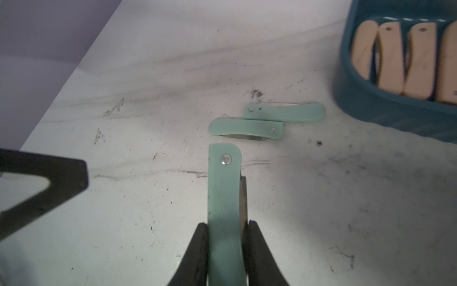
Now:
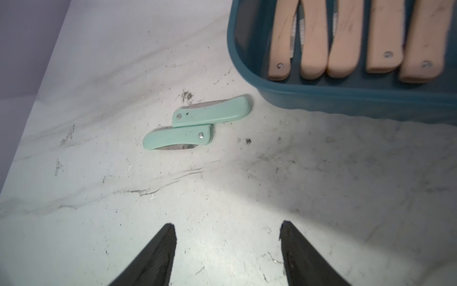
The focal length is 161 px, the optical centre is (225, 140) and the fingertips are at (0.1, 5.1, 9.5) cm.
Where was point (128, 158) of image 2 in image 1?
[186, 139]
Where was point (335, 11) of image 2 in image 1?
[408, 51]
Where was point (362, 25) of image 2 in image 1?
[434, 66]
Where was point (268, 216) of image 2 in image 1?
[336, 213]
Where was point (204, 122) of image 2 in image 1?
[278, 119]
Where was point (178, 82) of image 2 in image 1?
[248, 80]
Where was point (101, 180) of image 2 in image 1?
[151, 156]
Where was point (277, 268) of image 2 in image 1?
[345, 261]
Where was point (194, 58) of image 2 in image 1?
[266, 62]
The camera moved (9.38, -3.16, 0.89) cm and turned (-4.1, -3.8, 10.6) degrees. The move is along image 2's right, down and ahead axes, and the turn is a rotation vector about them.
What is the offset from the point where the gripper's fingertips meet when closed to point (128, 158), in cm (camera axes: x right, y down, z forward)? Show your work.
In image 1: (186, 139)
Lens distortion: small
Without the rotation = (186, 139) rotated by (4.1, 3.8, -10.6) degrees = (196, 134)
Shift in x = 196 - 128 = 68 px
Pixels from centre = 196 - 225 = -29 px
Depth = (focal length · move right - pixels from centre · move ahead) / shift = (161 · 9.38 - (-29) · 0.89) / 68 = (1510.18 - (-25.81)) / 68 = 1535.99 / 68 = 22.6 cm
Right of the camera ≈ -13.6 cm
Down from the camera ≈ 2.3 cm
From the fingertips = (right, down, depth) - fingertips = (-13.6, 2.3, 22.6) - (0.1, 5.1, 9.5) = (-13.7, -2.8, 13.1) cm
Between the fingers? no
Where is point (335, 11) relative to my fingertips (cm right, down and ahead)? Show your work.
In image 1: (408, 51)
Lens distortion: small
Without the rotation = (408, 51) rotated by (4.1, 3.8, -10.6) degrees = (422, -11)
Shift in x = 422 - 335 = 87 px
Pixels from centre = 422 - 225 = 197 px
Depth = (focal length · move right - pixels from centre · move ahead) / shift = (161 · 9.38 - 197 · 0.89) / 87 = (1510.18 - 175.33) / 87 = 1334.85 / 87 = 15.3 cm
Right of the camera ≈ 10.5 cm
Down from the camera ≈ -11.5 cm
From the fingertips = (right, down, depth) - fingertips = (10.5, -11.5, 15.3) - (0.1, 5.1, 9.5) = (10.4, -16.6, 5.8) cm
Between the fingers? no
